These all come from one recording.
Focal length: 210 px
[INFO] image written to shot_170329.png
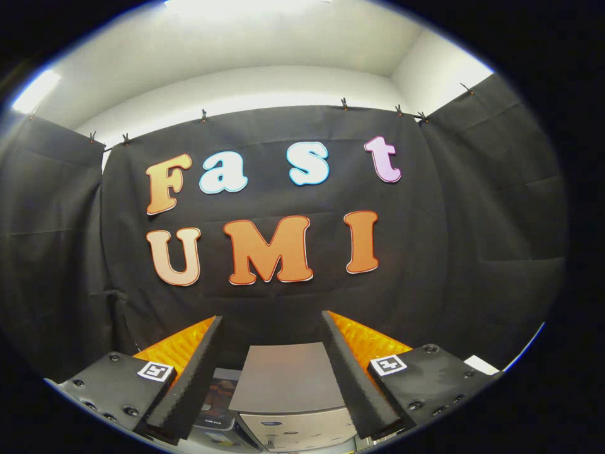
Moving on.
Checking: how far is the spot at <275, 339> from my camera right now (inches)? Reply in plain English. Measured from the camera, the spot at <275, 339> is 34.4 in away.
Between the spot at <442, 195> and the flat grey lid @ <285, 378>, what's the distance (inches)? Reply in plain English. Measured point to point, the spot at <442, 195> and the flat grey lid @ <285, 378> are 52.8 in apart.
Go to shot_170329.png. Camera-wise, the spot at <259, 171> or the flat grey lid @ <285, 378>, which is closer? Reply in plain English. Between the spot at <259, 171> and the flat grey lid @ <285, 378>, the lens is nearest to the flat grey lid @ <285, 378>.
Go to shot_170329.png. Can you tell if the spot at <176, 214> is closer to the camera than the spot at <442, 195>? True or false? true
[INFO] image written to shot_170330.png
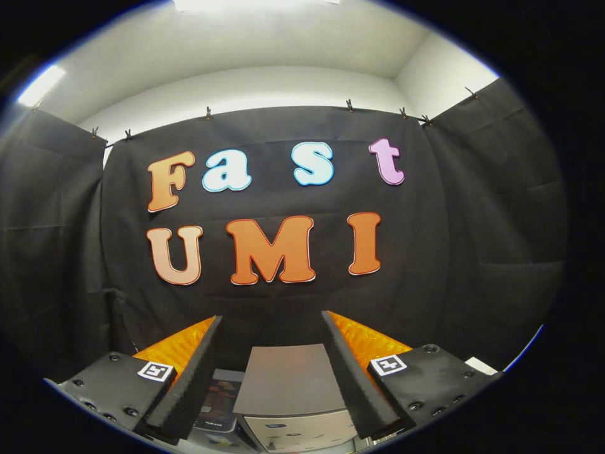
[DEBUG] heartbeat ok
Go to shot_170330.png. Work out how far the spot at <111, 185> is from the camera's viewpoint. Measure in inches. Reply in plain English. The spot at <111, 185> has a depth from the camera of 32.5 in.
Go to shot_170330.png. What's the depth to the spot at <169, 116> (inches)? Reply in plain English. The depth of the spot at <169, 116> is 41.2 in.
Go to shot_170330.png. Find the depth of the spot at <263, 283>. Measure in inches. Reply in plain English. The distance between the lens and the spot at <263, 283> is 34.9 in.
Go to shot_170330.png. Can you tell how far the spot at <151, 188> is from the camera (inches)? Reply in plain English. From where the picture was taken, the spot at <151, 188> is about 35.1 in away.
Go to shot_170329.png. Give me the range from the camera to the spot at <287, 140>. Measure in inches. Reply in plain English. From the look of it, the spot at <287, 140> is 40.5 in from the camera.
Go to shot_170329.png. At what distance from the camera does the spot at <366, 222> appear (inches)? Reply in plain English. The depth at the spot at <366, 222> is 38.7 in.
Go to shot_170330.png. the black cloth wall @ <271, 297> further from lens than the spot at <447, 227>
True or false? false
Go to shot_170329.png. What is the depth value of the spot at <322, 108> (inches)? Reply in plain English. Measured from the camera, the spot at <322, 108> is 43.1 in away.
